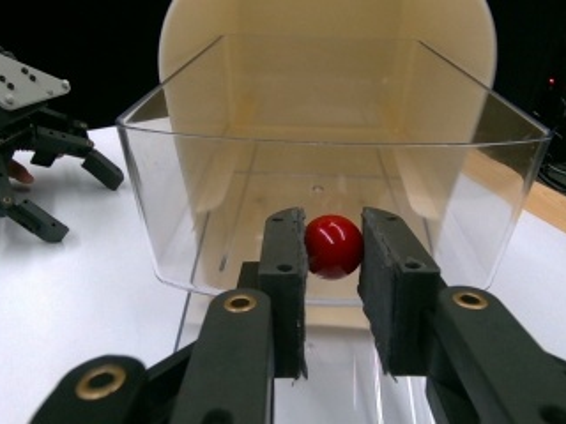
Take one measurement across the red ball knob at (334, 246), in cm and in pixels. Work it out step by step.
Physical size ≈ 1.8 cm
Opposite edges: (334, 214), (334, 278)
Apparent size = 278 − 214 = 64 px
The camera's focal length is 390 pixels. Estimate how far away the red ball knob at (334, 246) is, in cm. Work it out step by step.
Depth = focal length × physical size / apparent size = 390 × 1.8 / 64 = 11.0 cm
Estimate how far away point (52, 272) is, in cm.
29.5
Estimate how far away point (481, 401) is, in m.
0.054
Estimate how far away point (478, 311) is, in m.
0.067
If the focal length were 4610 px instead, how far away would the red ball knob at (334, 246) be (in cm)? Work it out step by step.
Depth = focal length × physical size / apparent size = 4610 × 1.8 / 64 = 129.7 cm
